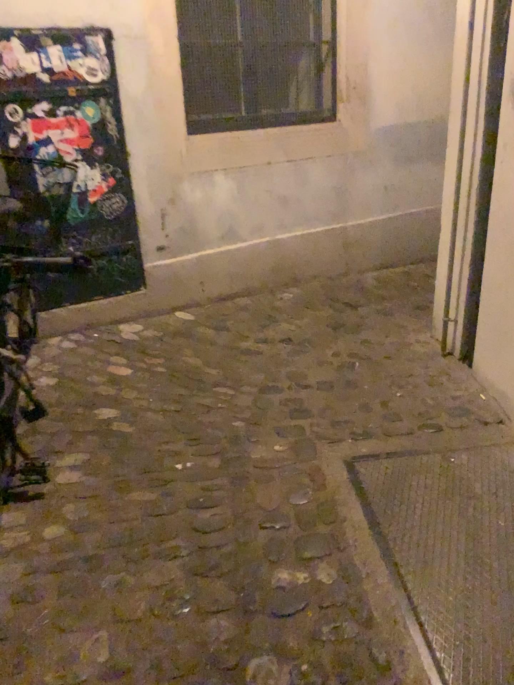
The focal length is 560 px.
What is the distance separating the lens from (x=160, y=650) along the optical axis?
1.37 meters

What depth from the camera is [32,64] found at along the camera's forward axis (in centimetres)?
249

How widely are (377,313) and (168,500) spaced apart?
1779 millimetres

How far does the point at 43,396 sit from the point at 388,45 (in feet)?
9.59

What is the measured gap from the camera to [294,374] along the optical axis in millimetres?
2547

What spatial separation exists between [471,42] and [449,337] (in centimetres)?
118

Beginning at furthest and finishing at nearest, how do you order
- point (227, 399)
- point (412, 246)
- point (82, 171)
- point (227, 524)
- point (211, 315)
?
point (412, 246) > point (211, 315) > point (82, 171) > point (227, 399) > point (227, 524)

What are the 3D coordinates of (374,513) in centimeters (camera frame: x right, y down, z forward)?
(36, 55, 173)

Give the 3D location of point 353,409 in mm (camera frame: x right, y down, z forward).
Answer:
(389, 297, 2250)

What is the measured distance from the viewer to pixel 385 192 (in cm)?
388

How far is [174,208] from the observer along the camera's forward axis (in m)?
3.08

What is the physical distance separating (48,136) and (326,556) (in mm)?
2184

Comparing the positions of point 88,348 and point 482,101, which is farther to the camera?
point 88,348

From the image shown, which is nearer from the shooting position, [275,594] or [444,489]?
[275,594]

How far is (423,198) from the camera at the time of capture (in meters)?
4.11

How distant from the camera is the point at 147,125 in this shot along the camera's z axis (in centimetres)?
286

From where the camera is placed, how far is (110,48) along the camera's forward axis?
266cm

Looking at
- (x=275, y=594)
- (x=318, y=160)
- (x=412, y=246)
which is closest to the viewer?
(x=275, y=594)

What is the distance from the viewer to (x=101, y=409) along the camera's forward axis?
232 cm

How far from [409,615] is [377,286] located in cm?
251

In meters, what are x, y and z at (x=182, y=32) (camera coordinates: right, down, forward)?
(-0.38, -1.57, 2.93)

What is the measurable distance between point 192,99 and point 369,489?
7.41ft
